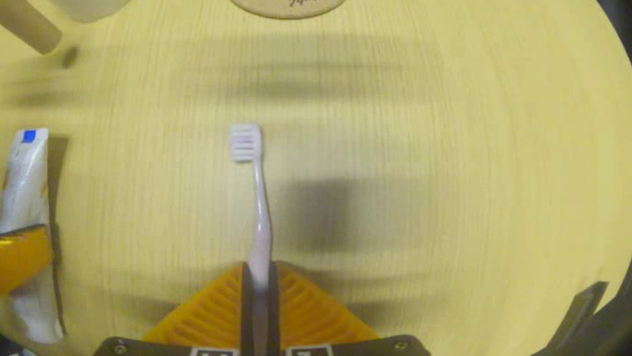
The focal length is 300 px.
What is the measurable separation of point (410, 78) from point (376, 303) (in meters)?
0.140

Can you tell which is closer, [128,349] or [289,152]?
[128,349]

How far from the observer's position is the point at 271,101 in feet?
0.477

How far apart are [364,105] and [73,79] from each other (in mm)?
182

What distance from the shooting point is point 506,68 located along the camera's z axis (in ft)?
0.539

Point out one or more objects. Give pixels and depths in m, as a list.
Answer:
- tube (23, 214): 0.099 m
- pale toothbrush (263, 238): 0.139 m
- light wooden desktop (453, 130): 0.155 m

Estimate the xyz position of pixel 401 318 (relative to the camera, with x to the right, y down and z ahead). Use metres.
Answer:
(0.052, 0.090, 0.146)

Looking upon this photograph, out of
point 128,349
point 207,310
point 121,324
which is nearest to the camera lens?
point 128,349

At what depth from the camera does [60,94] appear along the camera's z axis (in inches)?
5.14

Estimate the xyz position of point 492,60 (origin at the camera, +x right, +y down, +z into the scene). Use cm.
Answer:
(12.7, -8.4, 16.3)

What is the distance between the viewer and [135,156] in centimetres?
13.6

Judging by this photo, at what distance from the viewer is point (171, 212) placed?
0.448ft

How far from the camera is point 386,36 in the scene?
0.510ft

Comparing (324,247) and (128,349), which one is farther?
(324,247)

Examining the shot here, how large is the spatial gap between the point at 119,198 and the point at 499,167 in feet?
0.723

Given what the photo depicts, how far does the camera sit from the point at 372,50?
6.05 inches

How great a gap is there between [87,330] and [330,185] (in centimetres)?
18.6

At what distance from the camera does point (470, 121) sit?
0.157 meters
